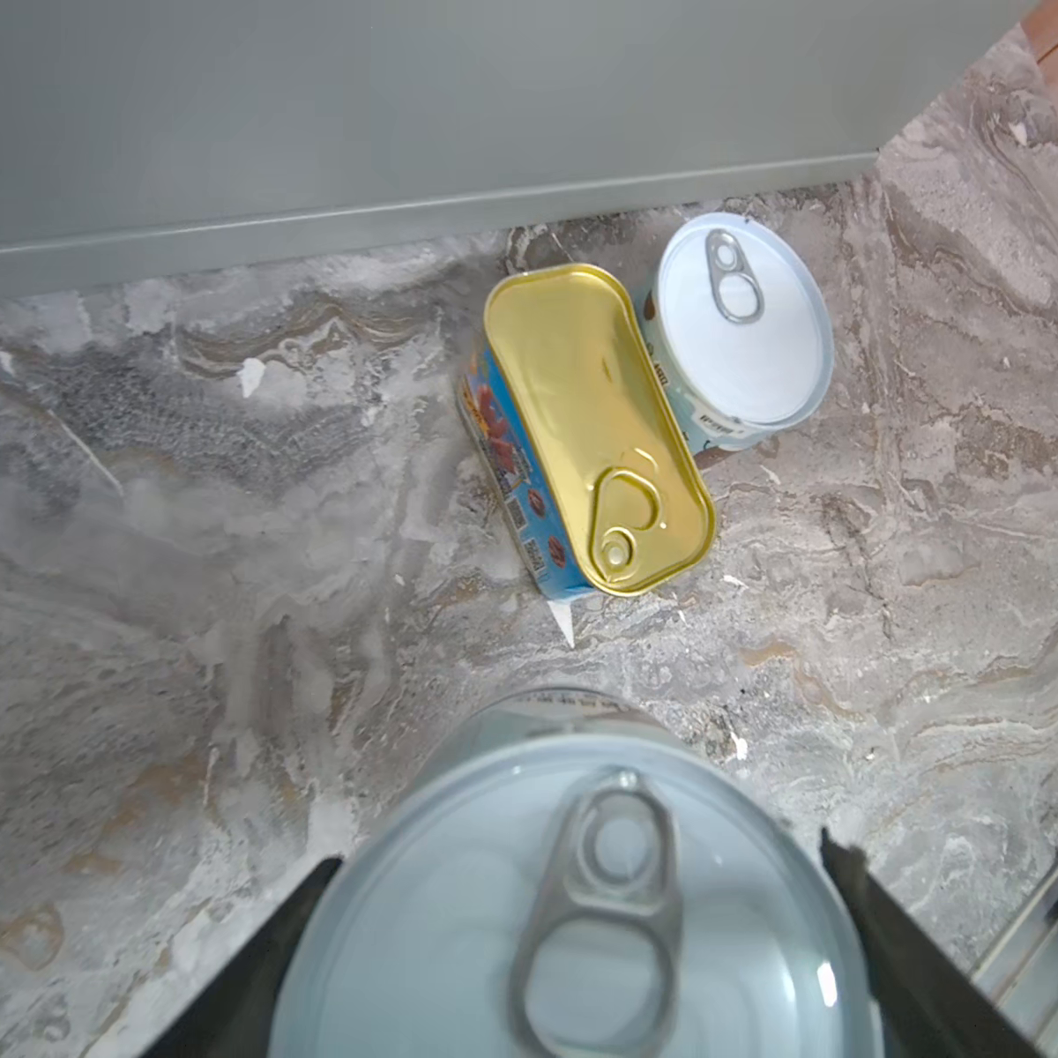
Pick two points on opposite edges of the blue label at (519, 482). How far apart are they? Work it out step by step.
True span: about 8.1 cm
Opposite edges: (470, 363), (567, 598)
Span in the image = sqrt((567 - 470)^2 + (598 - 363)^2) = 254 px
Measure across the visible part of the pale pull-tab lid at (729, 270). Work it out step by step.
True span: about 3.4 cm
Opposite edges: (715, 228), (747, 324)
Span in the image = sqrt((747 - 715)^2 + (324 - 228)^2) = 101 px
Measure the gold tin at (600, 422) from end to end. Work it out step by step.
True span: about 10.2 cm
Opposite edges: (539, 270), (663, 580)
Span in the image = sqrt((663 - 539)^2 + (580 - 270)^2) = 334 px
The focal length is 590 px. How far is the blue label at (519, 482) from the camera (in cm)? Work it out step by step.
Distance from the camera = focal length * true span / span in the image = 590 * 8.1 / 254 = 18.8 cm
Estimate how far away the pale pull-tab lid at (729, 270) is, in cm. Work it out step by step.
Distance from the camera = focal length * true span / span in the image = 590 * 3.4 / 101 = 19.9 cm
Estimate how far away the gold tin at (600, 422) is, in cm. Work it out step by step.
Distance from the camera = focal length * true span / span in the image = 590 * 10.2 / 334 = 18.0 cm
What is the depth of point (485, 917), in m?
0.07
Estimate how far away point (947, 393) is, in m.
0.35
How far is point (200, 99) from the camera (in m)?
0.14
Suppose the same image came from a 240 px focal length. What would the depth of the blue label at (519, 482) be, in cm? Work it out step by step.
Distance from the camera = focal length * true span / span in the image = 240 * 8.1 / 254 = 7.7 cm
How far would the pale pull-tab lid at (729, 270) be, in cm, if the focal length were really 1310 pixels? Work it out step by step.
Distance from the camera = focal length * true span / span in the image = 1310 * 3.4 / 101 = 44.1 cm
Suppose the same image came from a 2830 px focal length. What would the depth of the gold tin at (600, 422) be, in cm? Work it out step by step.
Distance from the camera = focal length * true span / span in the image = 2830 * 10.2 / 334 = 86.4 cm
